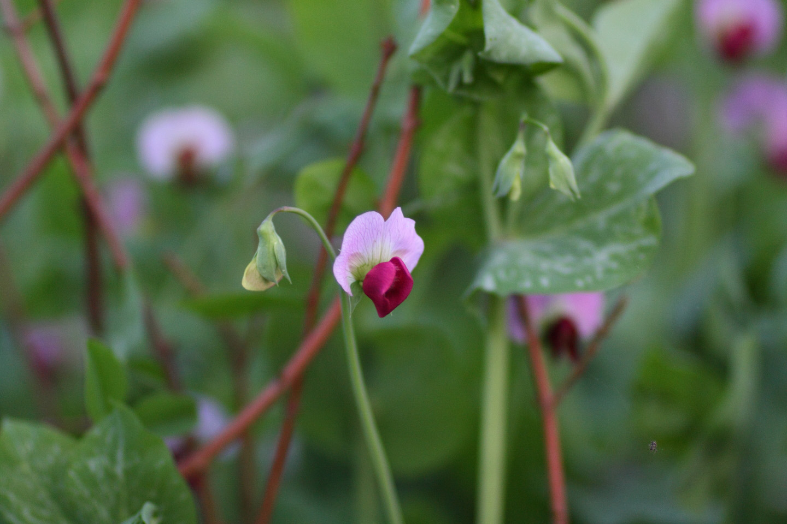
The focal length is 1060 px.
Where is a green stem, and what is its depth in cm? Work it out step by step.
Position in the image: (487, 178)
Edges: (482, 106), (493, 241)
Span in pixels = √((493 − 482)² + (241 − 106)²) = 135 px
Physical span ≈ 4.5 cm
Depth = focal length × physical span ÷ span in pixels = 1060 × 4.5 ÷ 135 = 35.3 cm
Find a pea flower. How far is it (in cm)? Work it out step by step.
Position in the image: (379, 258)
Edges: (377, 313), (394, 209)
Span in pixels = √((394 − 377)² + (313 − 209)²) = 105 px
Physical span ≈ 2.8 cm
Depth = focal length × physical span ÷ span in pixels = 1060 × 2.8 ÷ 105 = 28.3 cm
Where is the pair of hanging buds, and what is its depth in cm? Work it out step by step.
Position in the image: (518, 165)
Edges: (498, 164), (573, 168)
Span in pixels = √((573 − 498)² + (168 − 164)²) = 75 px
Physical span ≈ 2.1 cm
Depth = focal length × physical span ÷ span in pixels = 1060 × 2.1 ÷ 75 = 29.7 cm
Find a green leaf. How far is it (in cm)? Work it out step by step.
Position in the image: (588, 223)
Edges: (501, 295), (674, 152)
Span in pixels = √((674 − 501)² + (295 − 152)²) = 224 px
Physical span ≈ 7.0 cm
Depth = focal length × physical span ÷ span in pixels = 1060 × 7.0 ÷ 224 = 33.1 cm
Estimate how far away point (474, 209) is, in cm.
36.5
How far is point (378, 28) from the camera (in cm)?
45.7
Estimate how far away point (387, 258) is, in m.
0.284
